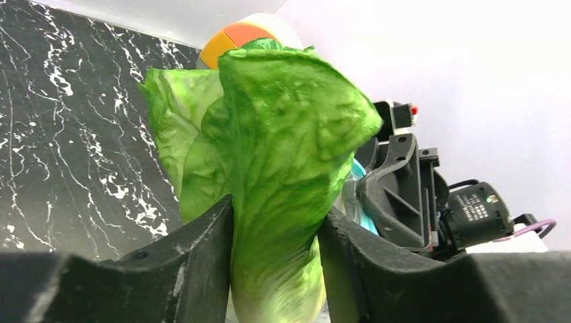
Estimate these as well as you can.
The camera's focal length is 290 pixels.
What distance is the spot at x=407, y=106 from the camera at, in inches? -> 11.4 inches.
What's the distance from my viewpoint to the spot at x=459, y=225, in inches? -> 10.8 inches.
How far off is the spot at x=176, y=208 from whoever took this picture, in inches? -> 19.7 inches.
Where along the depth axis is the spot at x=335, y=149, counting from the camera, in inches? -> 3.6 inches.
